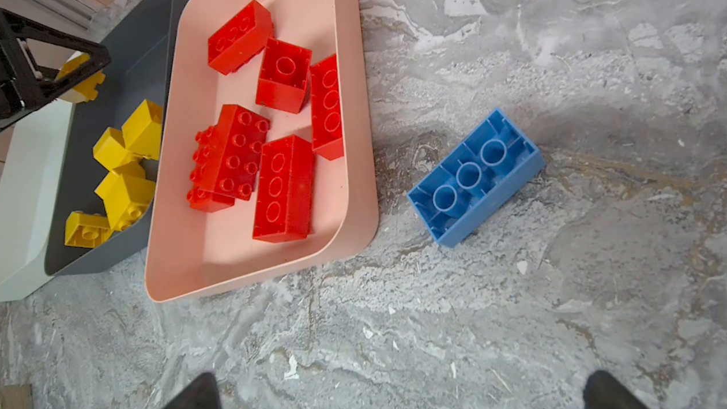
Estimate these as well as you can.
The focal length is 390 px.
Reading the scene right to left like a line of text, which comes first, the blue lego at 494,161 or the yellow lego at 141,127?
the blue lego
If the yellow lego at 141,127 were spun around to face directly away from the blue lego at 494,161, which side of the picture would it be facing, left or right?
left
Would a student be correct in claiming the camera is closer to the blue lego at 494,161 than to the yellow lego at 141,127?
yes
